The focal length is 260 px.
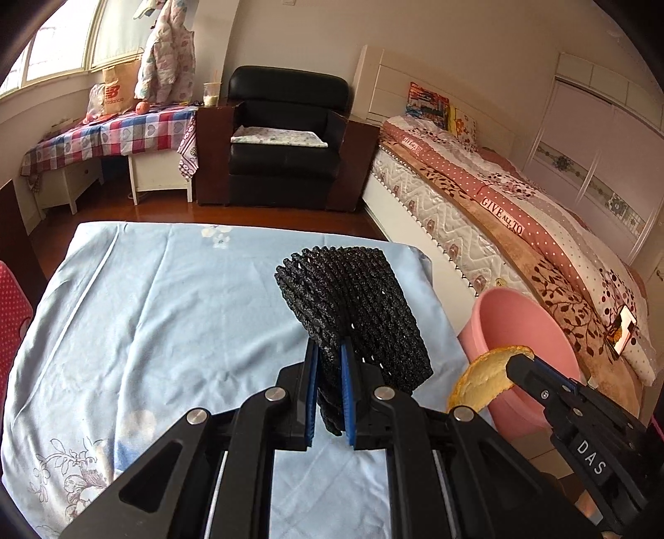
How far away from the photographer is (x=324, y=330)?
0.384 ft

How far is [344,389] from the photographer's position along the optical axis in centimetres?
9.2

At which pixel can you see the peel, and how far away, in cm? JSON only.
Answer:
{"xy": [484, 377], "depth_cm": 14.5}

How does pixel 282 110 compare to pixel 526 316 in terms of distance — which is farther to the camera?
pixel 282 110

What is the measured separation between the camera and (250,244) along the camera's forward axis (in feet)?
1.021

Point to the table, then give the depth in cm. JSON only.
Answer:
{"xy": [165, 311], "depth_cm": 21.9}

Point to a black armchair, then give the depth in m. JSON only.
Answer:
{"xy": [287, 140], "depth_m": 1.127}

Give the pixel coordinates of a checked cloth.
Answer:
(112,136)

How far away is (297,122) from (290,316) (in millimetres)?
1545

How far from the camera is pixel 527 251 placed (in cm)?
55.0

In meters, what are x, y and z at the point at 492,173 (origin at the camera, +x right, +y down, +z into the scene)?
(0.671, -0.447, 0.836)

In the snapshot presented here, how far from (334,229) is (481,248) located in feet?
2.622

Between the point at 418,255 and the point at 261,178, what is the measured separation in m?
1.047

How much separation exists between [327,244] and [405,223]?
82.0 cm

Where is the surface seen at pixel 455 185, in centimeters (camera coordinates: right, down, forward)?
(45.1, -35.1, 80.4)

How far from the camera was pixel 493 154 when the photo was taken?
1.637m

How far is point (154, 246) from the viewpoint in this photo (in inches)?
10.64

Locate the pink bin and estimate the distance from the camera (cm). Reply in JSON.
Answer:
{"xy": [535, 328], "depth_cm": 32.1}

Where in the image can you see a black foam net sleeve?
[357,311]

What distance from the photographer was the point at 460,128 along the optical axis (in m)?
1.592

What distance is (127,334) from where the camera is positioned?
18.8 cm

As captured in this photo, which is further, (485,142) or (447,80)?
(485,142)

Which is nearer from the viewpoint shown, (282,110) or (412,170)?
(412,170)
